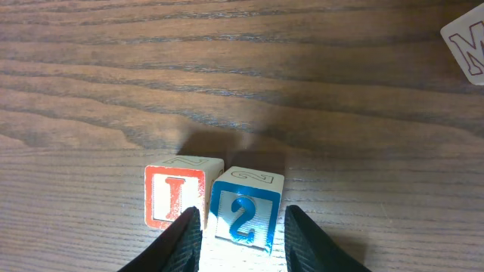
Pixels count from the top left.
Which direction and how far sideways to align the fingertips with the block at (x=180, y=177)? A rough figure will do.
Best guess: 3 cm left.

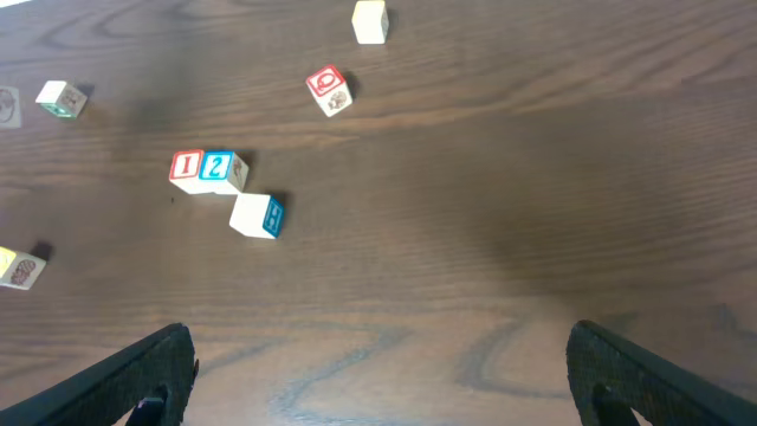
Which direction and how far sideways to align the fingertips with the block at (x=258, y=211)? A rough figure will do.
Best guess: 10 cm left.

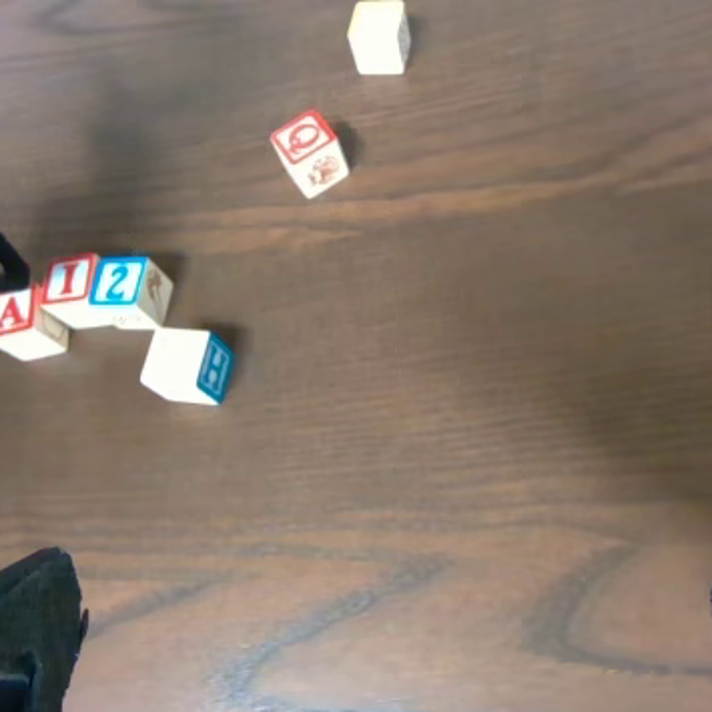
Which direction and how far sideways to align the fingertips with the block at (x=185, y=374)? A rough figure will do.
Best guess: 10 cm left.

